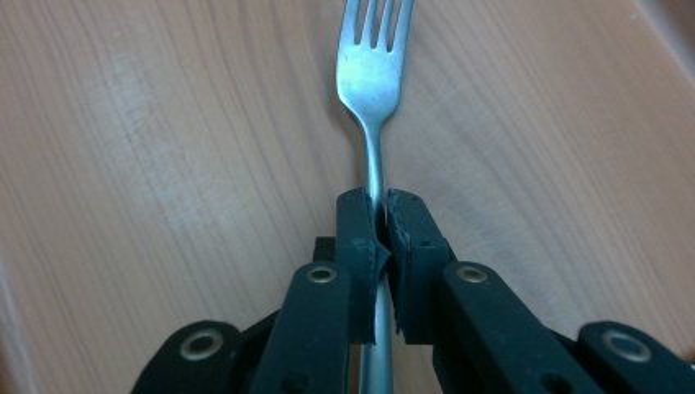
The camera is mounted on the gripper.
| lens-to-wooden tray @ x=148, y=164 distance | 11.8 cm. |
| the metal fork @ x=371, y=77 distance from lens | 12.2 cm. |
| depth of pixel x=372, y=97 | 12.3 cm. |
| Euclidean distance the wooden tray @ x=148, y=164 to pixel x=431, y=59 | 10.5 cm. |
